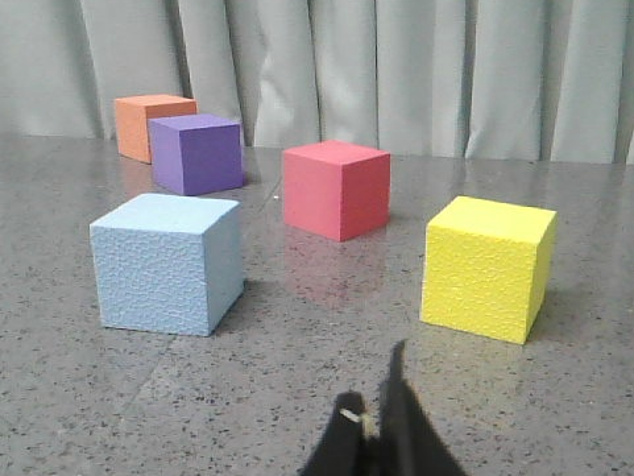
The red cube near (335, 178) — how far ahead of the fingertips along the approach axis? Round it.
37 cm
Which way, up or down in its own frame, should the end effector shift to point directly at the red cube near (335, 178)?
Down
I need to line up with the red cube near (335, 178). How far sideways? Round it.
Left: 3 cm
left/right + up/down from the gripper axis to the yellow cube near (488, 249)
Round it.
Right: 6 cm and down: 4 cm
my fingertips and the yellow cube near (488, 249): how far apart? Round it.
24 cm
